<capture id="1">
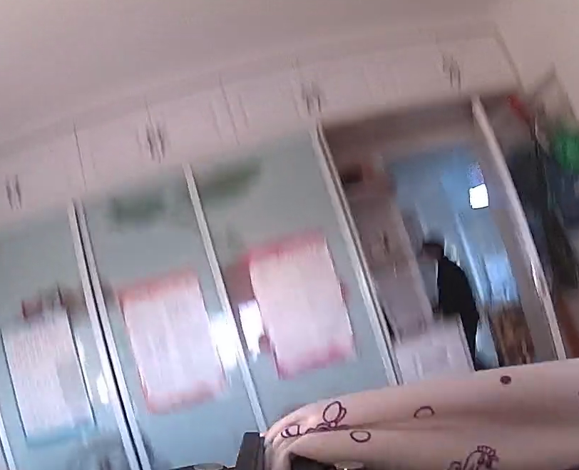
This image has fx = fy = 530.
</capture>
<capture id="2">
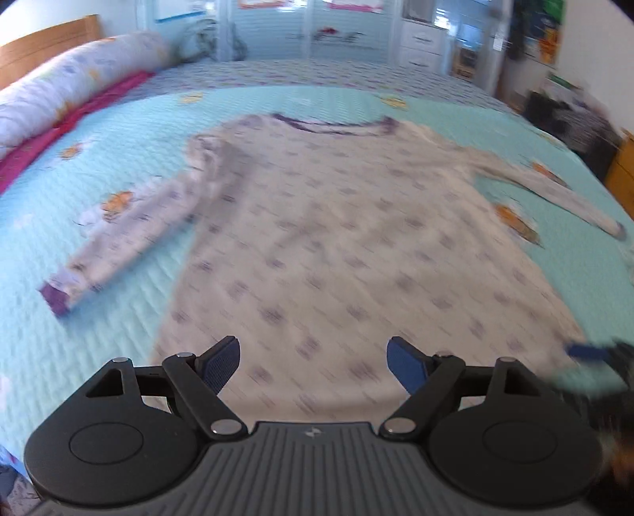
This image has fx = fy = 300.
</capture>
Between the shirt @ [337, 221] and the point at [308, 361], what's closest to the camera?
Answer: the point at [308, 361]
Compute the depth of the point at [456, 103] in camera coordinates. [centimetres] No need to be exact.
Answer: 76 centimetres
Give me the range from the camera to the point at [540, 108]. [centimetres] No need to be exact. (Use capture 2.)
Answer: 112 centimetres
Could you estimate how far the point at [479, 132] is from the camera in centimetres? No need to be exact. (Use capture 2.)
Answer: 58 centimetres
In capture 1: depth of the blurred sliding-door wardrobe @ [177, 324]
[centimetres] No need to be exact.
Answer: 246 centimetres
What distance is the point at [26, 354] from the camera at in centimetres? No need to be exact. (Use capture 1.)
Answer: 246 centimetres
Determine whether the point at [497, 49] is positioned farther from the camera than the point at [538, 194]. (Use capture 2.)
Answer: yep
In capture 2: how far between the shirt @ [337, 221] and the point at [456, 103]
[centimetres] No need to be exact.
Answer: 80 centimetres
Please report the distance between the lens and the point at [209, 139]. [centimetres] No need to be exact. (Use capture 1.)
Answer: 264 centimetres
